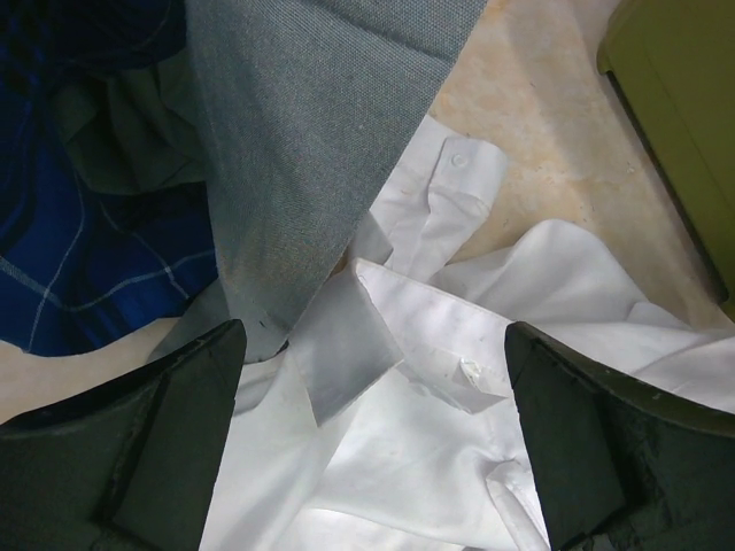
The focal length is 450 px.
(1) Give the 3D distance separating the spot at pixel (477, 28) and the spot at pixel (110, 142). A rough figure will do. Use a full sentence.
Solution: The direct distance between the spot at pixel (477, 28) and the spot at pixel (110, 142) works out to 339 millimetres.
(2) Give the 3D distance separating the spot at pixel (348, 443) and the spot at pixel (697, 300). A rough figure will do. Use a full sentence.
Solution: The direct distance between the spot at pixel (348, 443) and the spot at pixel (697, 300) works out to 333 millimetres.
(3) Give the 3D distance separating the spot at pixel (420, 325) and the spot at pixel (539, 410). A rough figure will do. Use a full sentence.
Solution: The direct distance between the spot at pixel (420, 325) and the spot at pixel (539, 410) works out to 156 millimetres.
(4) Would you say the spot at pixel (477, 28) is behind the spot at pixel (420, 325), depth-wise, from the camera's view? Yes or no?
Solution: yes
